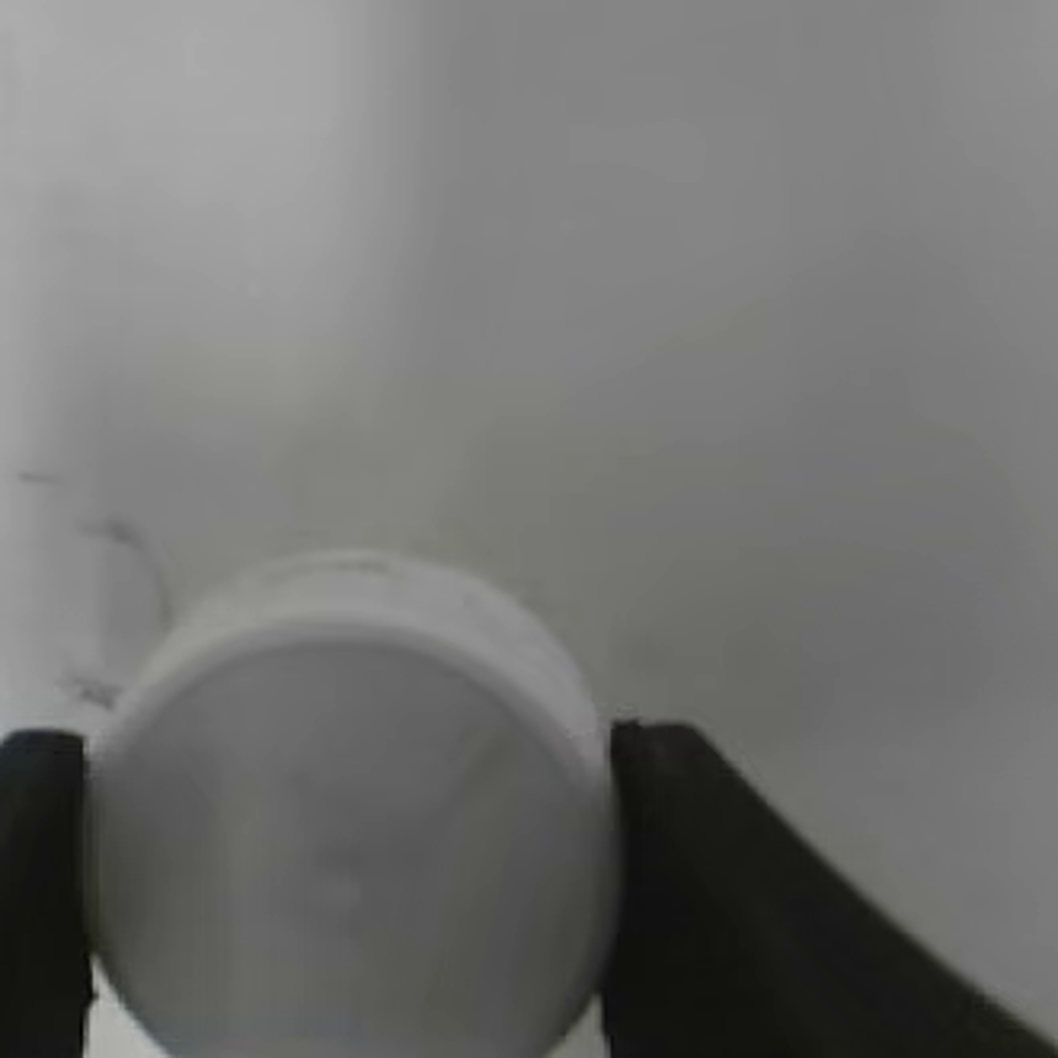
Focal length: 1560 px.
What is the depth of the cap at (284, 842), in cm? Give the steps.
True size ~ 3.7 cm
Opposite edges: (84, 842), (615, 842)
Size in the image = 615 - 84 = 531 px
Distance = focal length * true size / size in the image = 1560 * 3.7 / 531 = 10.9 cm
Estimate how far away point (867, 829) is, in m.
0.133
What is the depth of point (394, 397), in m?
0.130
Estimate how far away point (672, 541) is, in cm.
13.0
